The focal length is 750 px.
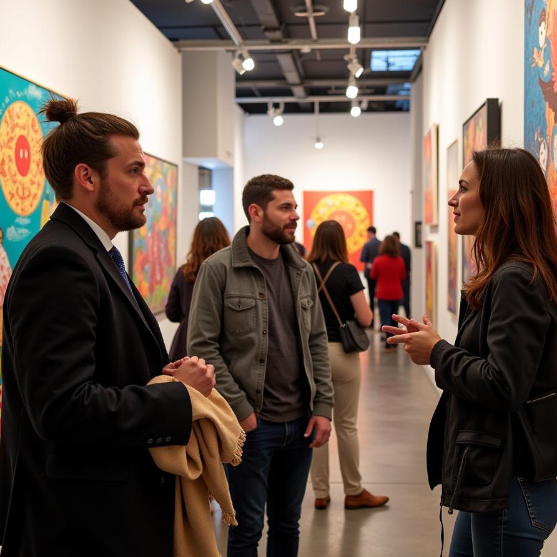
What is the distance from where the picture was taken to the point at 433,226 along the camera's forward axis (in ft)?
28.6

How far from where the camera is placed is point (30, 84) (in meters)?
4.25

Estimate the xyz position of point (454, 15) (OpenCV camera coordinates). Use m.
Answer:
(1.61, -2.41, 6.98)

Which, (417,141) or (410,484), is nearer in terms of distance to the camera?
(410,484)

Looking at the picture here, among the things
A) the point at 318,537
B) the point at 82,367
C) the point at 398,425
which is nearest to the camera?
the point at 82,367

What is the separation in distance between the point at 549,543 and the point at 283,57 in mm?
9617

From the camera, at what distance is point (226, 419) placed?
178 cm

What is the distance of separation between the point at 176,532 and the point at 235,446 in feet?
0.77

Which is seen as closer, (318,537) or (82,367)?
(82,367)

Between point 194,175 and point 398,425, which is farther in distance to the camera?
point 194,175

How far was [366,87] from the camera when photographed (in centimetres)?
1579

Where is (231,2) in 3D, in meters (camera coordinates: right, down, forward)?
(-0.57, -3.31, 9.12)

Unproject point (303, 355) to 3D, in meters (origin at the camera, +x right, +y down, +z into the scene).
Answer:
(0.10, 0.30, 2.91)

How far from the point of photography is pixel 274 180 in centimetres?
304

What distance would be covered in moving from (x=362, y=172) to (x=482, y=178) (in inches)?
587

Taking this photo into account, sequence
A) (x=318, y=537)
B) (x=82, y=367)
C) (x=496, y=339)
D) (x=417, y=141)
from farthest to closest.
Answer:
(x=417, y=141)
(x=318, y=537)
(x=496, y=339)
(x=82, y=367)

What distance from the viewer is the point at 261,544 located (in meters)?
4.10

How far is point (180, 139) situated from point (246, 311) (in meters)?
6.15

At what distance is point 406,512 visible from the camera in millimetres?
4542

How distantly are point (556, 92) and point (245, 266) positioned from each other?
1.37 meters

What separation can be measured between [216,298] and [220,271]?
0.35 feet

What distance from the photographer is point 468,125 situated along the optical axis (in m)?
5.64

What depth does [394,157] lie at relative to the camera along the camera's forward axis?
16.6 m
